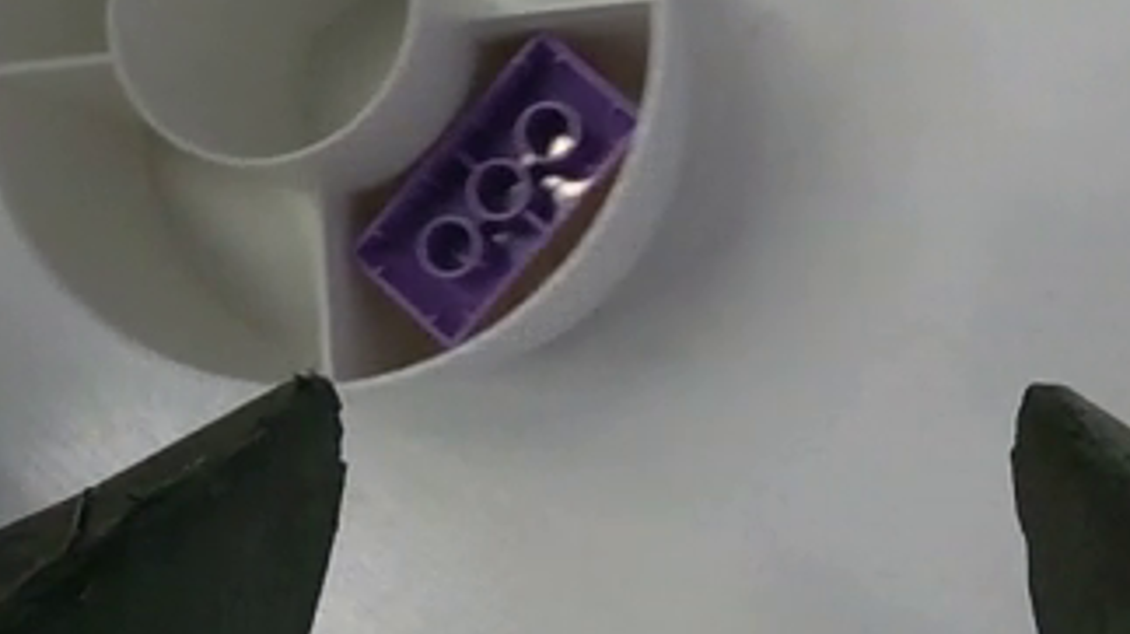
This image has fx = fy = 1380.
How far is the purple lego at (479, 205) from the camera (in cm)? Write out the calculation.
Actual span ≈ 6.4 cm
Edge pixels: (399, 301), (594, 71)
Span in pixels = sqrt((594 - 399)^2 + (301 - 71)^2) = 302 px
Depth = focal length * actual span / span in pixels = 1380 * 6.4 / 302 = 29.2 cm
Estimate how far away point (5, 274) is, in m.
0.387
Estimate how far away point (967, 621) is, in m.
0.356
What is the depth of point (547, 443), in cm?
37.0
